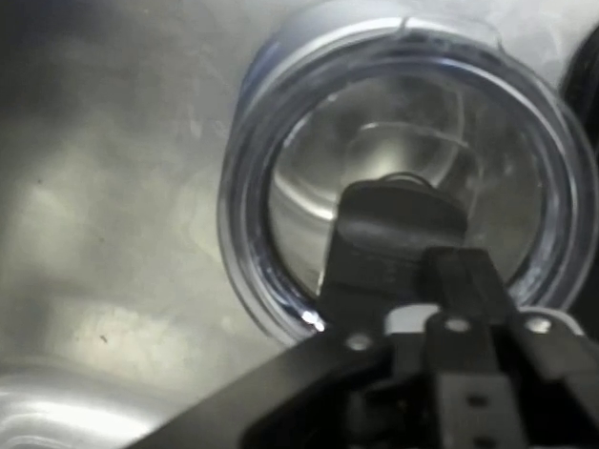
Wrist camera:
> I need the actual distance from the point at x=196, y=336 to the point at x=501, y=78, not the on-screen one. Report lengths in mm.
Roughly 182 mm.
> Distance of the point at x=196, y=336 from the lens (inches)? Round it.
Roughly 12 in.
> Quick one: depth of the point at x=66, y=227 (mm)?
Roughly 282 mm.
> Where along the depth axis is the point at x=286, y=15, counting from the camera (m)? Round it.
Roughly 0.25 m.
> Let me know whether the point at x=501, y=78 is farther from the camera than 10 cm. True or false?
True.
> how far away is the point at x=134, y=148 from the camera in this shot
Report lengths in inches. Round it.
Roughly 11 in.
